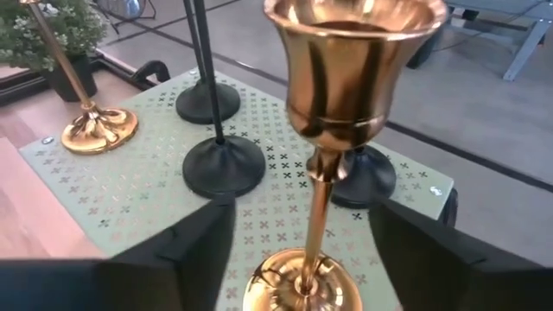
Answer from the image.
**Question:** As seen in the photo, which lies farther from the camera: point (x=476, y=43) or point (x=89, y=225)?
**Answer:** Point (x=476, y=43)

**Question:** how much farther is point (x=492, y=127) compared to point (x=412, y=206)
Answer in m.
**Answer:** 1.49m

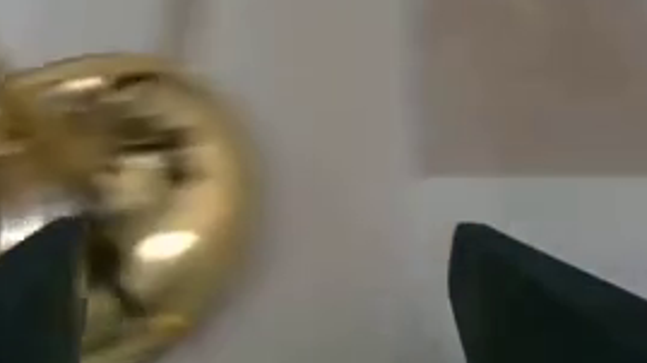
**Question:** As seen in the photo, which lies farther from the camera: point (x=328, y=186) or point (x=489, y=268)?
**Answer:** Point (x=328, y=186)

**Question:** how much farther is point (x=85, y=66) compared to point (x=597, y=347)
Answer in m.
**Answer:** 0.07m

